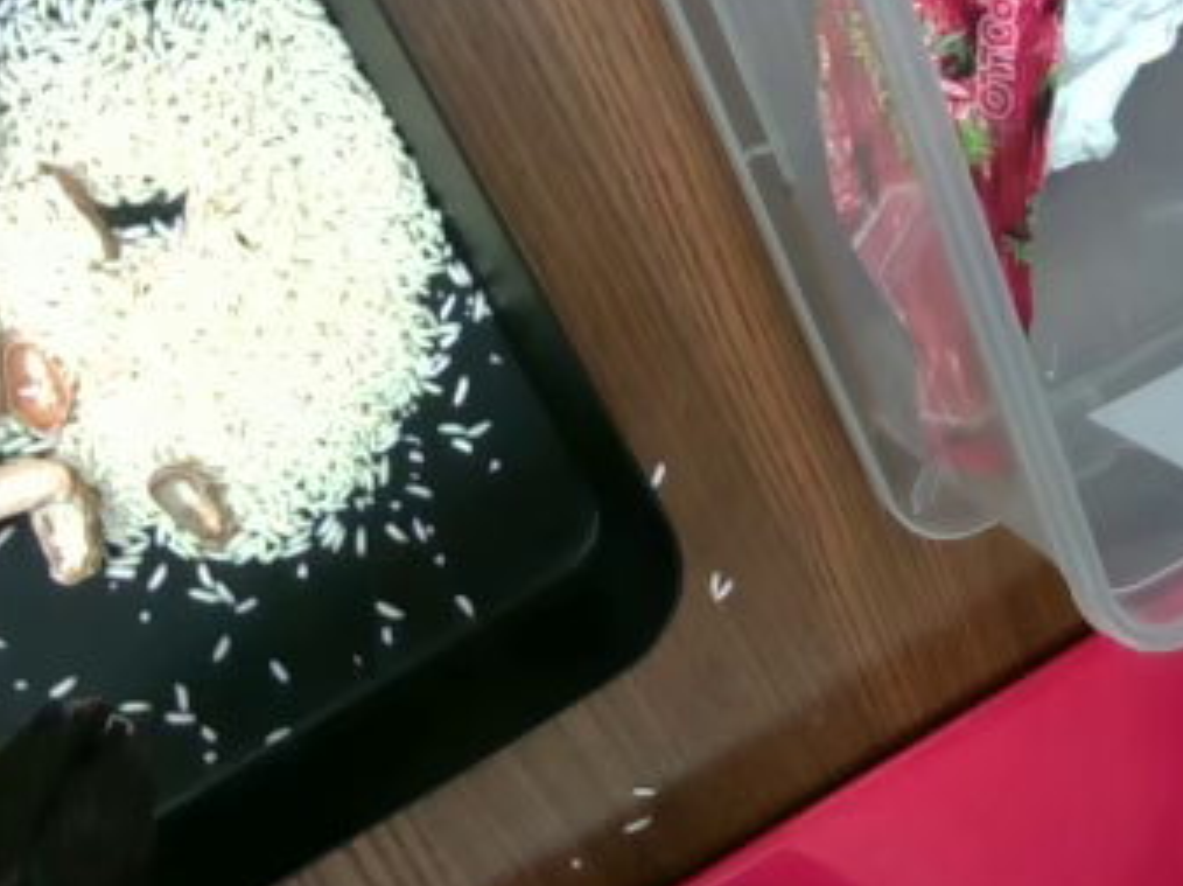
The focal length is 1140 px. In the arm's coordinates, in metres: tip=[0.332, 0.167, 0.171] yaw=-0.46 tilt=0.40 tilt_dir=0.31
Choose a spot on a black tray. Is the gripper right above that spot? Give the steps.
Black tray: at (554, 544)
Where the gripper would land: (467, 370)
Gap right in the image ~ 0.020 m
Gap up in the image ~ -0.045 m
Image right, in the arm's axes = (cos(yaw), sin(yaw)) = (cos(-0.46), sin(-0.46)) = (0.896, -0.444)
Image up, in the arm's axes = (-sin(yaw), cos(yaw)) = (0.444, 0.896)
Move = gap right * image right + gap up * image up = 0.020 * (0.896, -0.444) + (-0.045) * (0.444, 0.896) = (-0.002, -0.049) m
New position = tip + move = (0.332, 0.167) + (-0.002, -0.049) = (0.330, 0.118) m
Distance to move = sqrt((-0.002)**2 + (-0.049)**2) = 0.049 m
Lined up (within 0.02 m)? 0.049 >= 0.02, so no
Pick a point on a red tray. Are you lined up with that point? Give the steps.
Red tray: at (1020, 859)
Where the gripper would land: (467, 370)
Gap right in the image ~ 0.162 m
Gap up in the image ~ -0.161 m
Image right, in the arm's axes = (cos(yaw), sin(yaw)) = (cos(-0.46), sin(-0.46)) = (0.896, -0.444)
Image up, in the arm's axes = (-sin(yaw), cos(yaw)) = (0.444, 0.896)
Move = gap right * image right + gap up * image up = 0.162 * (0.896, -0.444) + (-0.161) * (0.444, 0.896) = (0.074, -0.216) m
New position = tip + move = (0.332, 0.167) + (0.074, -0.216) = (0.406, -0.049) m
Distance to move = sqrt(0.074**2 + (-0.216)**2) = 0.228 m
Lined up (within 0.02 m)? 0.228 >= 0.02, so no
